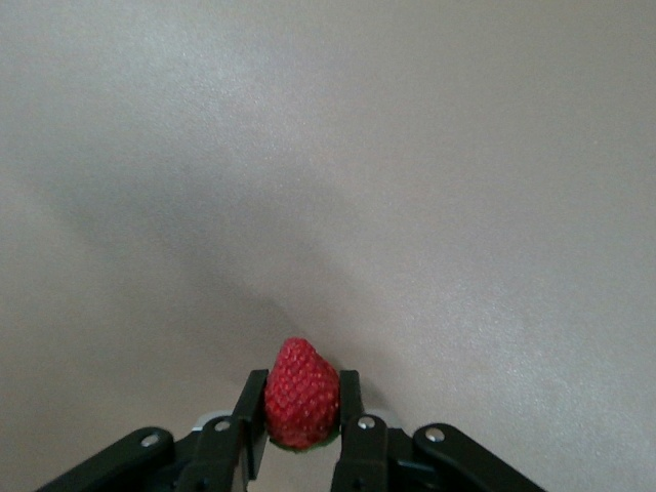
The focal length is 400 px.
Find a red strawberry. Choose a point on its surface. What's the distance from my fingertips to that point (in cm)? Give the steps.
Where the fingertips would meet: pixel (304, 392), depth ≈ 16.4 cm
Red strawberry: pixel (301, 392), depth ≈ 13.7 cm
Ahead = object depth - fingertip depth = 13.7 - 16.4 = -2.7 cm
Right of the fingertips ≈ 0.1 cm
Down from the fingertips ≈ -1.0 cm
Total distance = √(ahead² + right² + down²) = √((-2.7)² + 0.1² + (-1.0)²) = 2.9 cm
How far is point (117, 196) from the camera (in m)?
0.184
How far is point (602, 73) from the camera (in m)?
0.170
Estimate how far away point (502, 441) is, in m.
0.166
